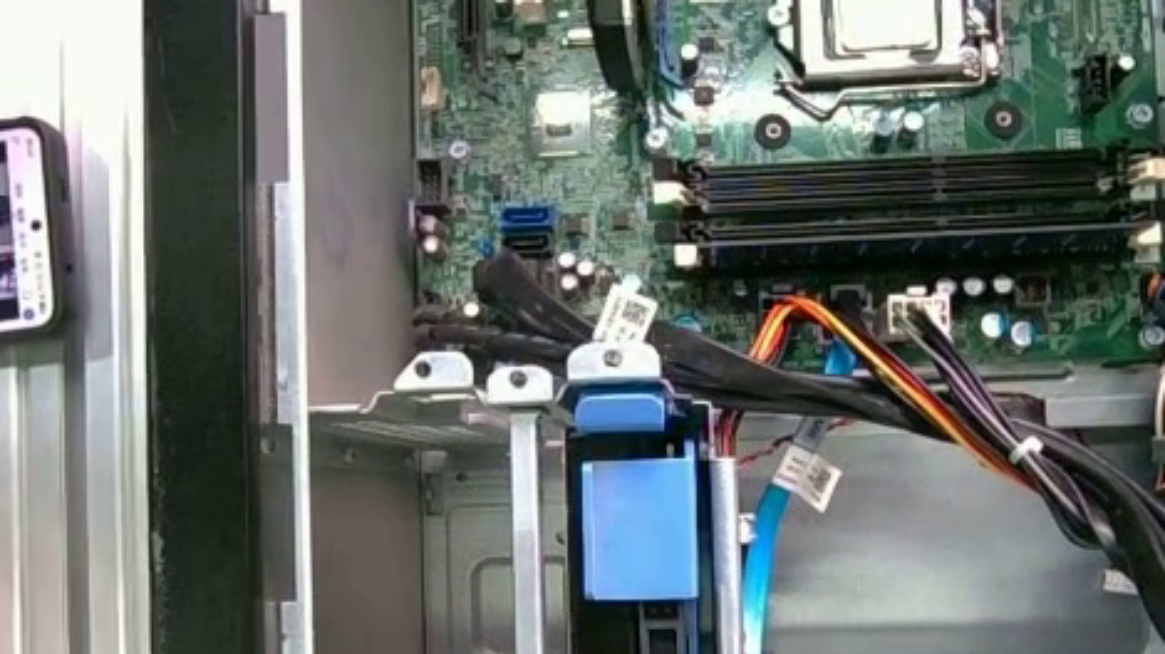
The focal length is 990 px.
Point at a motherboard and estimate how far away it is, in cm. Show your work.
Pixel: (858, 82)
Endpoints: (417, 116), (1158, 116)
Apparent size = 1158 - 417 = 741 px
Physical size: about 24.2 cm
Depth = focal length * physical size / apparent size = 990 * 24.2 / 741 = 32.3 cm
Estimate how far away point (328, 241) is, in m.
0.25
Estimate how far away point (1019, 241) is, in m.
0.29
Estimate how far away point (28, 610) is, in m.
0.35
